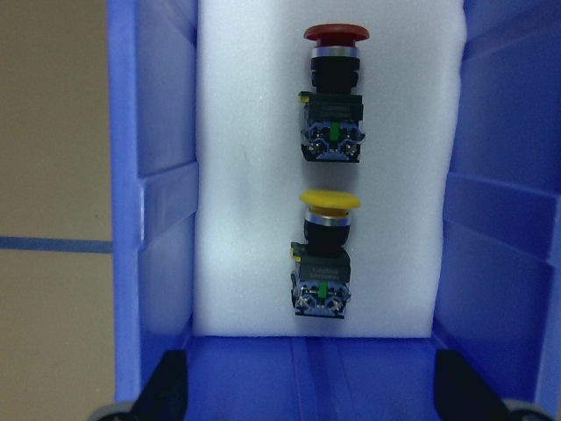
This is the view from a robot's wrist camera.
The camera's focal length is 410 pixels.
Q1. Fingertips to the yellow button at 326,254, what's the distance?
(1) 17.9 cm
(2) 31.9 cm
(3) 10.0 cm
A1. 3

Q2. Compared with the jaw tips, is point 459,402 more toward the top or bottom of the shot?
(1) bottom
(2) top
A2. 1

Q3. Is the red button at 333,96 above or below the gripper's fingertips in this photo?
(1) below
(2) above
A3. 2

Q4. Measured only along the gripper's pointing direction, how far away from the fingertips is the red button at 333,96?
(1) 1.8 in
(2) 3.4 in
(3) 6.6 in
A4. 2

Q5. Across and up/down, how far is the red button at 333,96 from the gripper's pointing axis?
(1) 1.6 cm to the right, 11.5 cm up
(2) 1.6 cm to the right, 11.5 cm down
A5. 1

